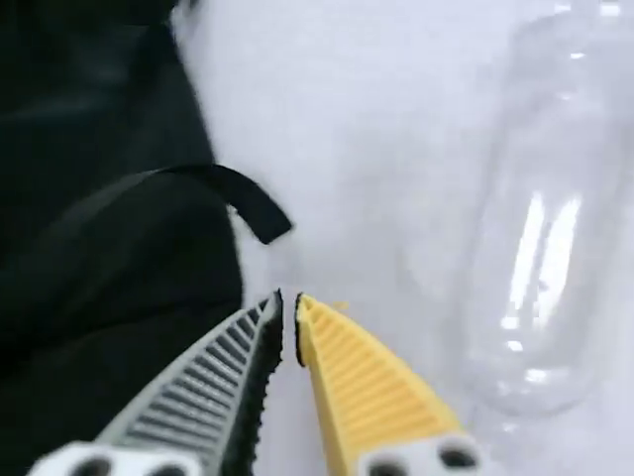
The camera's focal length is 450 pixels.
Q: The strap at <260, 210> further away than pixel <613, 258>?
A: Yes
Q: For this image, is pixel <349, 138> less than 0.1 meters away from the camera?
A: No
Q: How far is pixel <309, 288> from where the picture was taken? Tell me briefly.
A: 0.177 meters, roughly.
